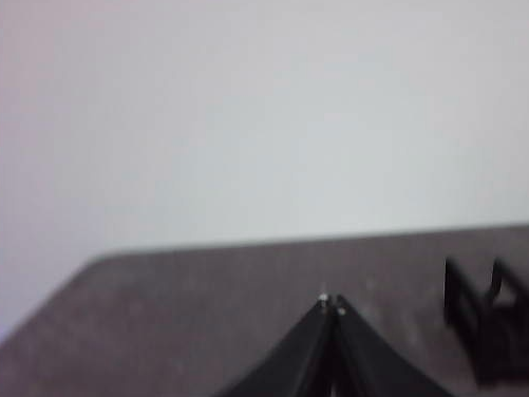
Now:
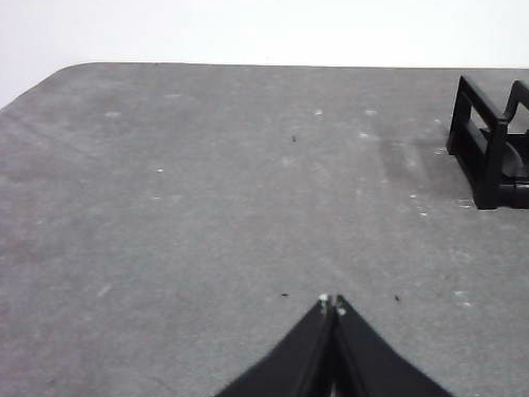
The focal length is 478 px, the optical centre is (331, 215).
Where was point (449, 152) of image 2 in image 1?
[446, 324]
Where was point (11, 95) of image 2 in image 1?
[40, 286]
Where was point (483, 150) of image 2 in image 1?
[474, 329]
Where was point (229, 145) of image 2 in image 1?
[242, 332]
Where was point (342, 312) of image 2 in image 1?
on the gripper
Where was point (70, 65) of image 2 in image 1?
[95, 257]
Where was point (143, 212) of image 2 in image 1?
out of view
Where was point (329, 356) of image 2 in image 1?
on the gripper
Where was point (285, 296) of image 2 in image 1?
out of view
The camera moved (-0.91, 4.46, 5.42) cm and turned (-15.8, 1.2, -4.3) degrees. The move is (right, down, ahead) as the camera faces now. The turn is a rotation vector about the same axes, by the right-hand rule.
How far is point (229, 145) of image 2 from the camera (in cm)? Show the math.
Match in image 1: (242, 332)
Lens distortion: small
Without the rotation = (242, 332) rotated by (15.8, -1.2, 4.3) degrees = (231, 191)
Disparity in y = 191 - 145 = 46 px
Pixels from centre = 191 - 215 = -24 px
Depth = (focal length × move down - pixels from centre × move ahead) / disparity = (478 × 4.46 - (-24) × 5.42) / 46 = (2131.88 - (-130.08)) / 46 = 2261.96 / 46 = 49.2 cm
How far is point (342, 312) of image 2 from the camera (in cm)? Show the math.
Match in image 1: it moves with the camera, so can't triangulate
Depth ≈ 11.8 cm
